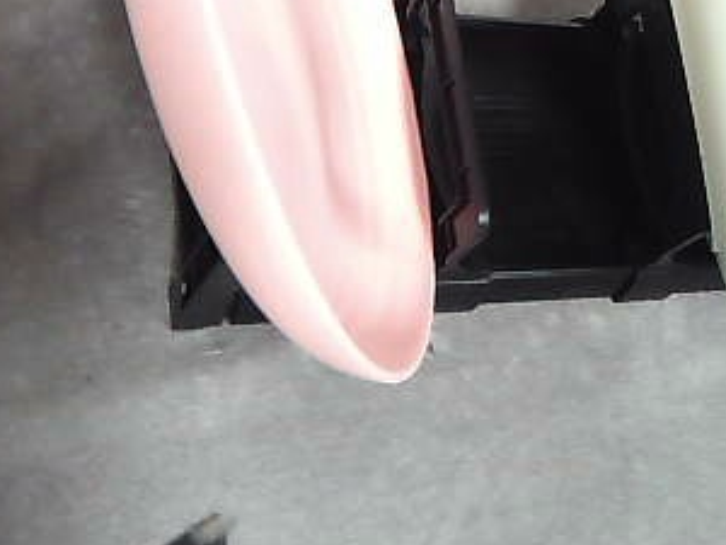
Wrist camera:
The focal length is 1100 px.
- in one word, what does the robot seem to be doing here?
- unclear
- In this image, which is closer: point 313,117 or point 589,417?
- Point 313,117
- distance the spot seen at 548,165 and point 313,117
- 11.9 cm
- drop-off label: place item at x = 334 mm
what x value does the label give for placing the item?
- 334 mm
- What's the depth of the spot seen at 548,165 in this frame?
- 42.8 cm
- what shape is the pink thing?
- it's a long, curved shape with a rounded end, like an oval seen at an angle.
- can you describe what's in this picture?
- a smooth pink item with a raised rim takes up much of the upper middle, in front of a black plastic frame or tray. they're over a plain grey surface, with a pale edge at the far right and a small dark tip poking in at the bottom.
